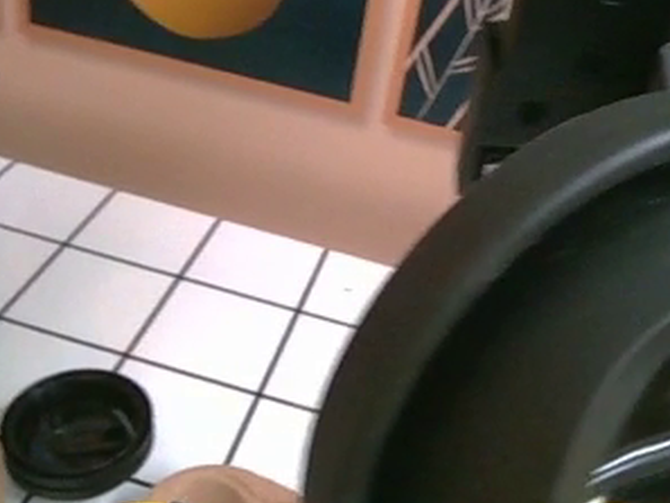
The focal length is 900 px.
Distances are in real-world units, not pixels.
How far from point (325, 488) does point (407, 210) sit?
2.407ft

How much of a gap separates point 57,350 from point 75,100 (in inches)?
11.85

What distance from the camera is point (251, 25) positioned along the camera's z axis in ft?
2.516

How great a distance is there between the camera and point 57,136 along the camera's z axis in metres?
0.869

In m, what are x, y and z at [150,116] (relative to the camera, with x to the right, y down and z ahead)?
(-0.172, -0.127, 0.835)

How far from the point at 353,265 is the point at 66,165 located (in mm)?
313

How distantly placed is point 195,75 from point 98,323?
0.845ft

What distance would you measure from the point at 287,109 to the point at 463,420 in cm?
72.6

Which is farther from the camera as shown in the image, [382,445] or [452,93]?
[452,93]

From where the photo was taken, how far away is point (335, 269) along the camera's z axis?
30.21 inches

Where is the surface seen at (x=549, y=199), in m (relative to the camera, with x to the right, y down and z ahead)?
(0.021, -0.005, 0.087)

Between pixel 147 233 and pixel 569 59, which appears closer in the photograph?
pixel 569 59

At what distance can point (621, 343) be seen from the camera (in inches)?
3.28

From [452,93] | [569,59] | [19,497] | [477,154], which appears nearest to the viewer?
[569,59]

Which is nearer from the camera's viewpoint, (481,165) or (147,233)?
(481,165)

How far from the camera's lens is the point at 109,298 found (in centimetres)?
69.2

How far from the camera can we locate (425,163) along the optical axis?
0.793 m

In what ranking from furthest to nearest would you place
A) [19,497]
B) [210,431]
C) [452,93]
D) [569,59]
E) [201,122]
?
[201,122]
[452,93]
[210,431]
[19,497]
[569,59]

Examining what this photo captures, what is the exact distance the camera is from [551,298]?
0.090 m

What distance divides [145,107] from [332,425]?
2.539ft

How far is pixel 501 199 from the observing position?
9.1cm

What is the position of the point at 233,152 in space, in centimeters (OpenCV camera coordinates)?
(-9.4, -9.3, 83.3)

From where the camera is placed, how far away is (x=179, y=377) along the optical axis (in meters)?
0.636
